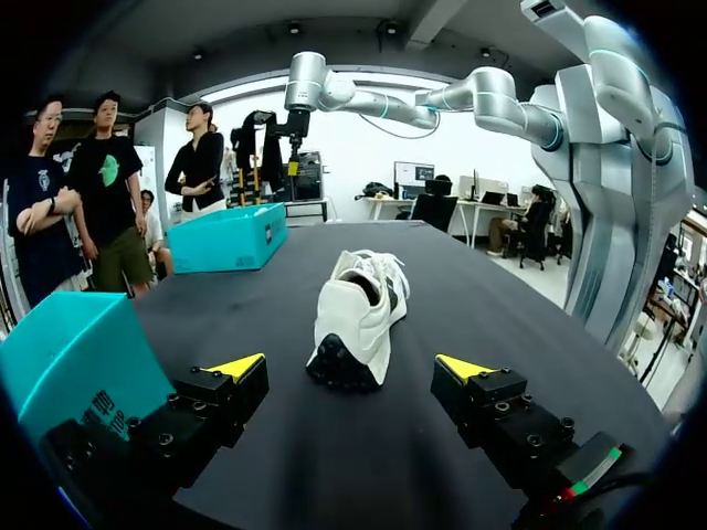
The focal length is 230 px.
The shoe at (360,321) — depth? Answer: Maybe 0.21 m.
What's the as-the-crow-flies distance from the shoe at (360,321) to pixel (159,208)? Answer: Best guess: 3.66 m.
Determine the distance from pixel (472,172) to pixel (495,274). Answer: Roughly 3.36 m.
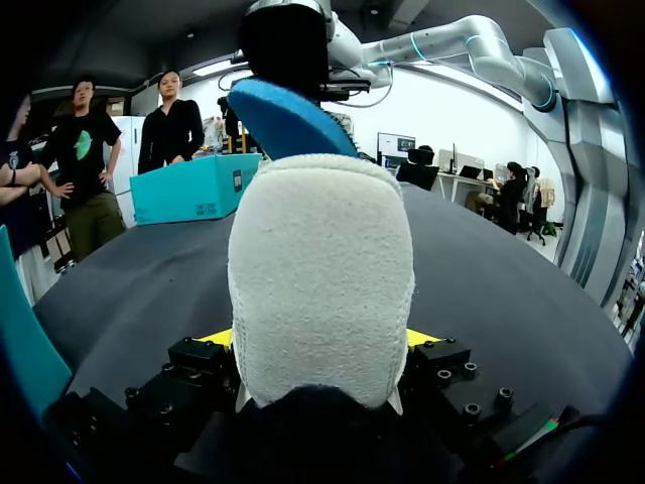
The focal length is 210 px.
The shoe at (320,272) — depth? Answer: Maybe 0.05 m.
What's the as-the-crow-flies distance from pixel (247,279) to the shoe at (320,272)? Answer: Best guess: 0.02 m.
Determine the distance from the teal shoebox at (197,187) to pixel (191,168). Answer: Roughly 0.04 m.
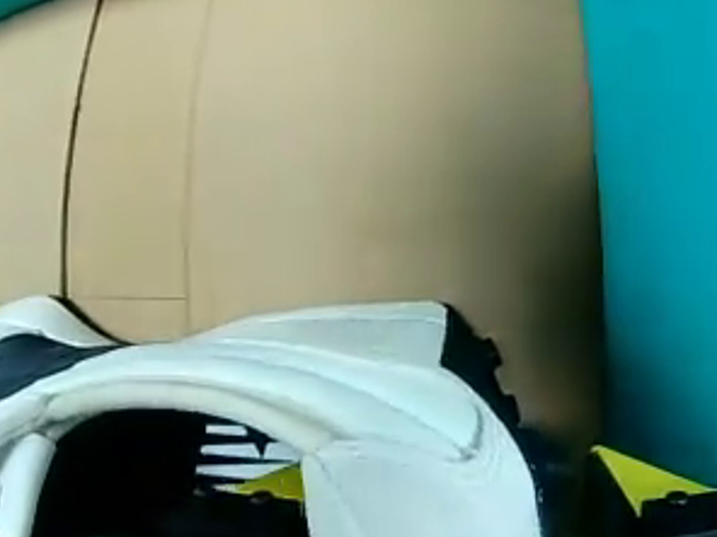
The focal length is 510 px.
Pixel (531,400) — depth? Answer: Maybe 0.16 m.
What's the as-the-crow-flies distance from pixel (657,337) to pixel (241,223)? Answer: Best guess: 0.14 m.
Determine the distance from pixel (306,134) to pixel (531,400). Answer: Roughly 0.12 m.
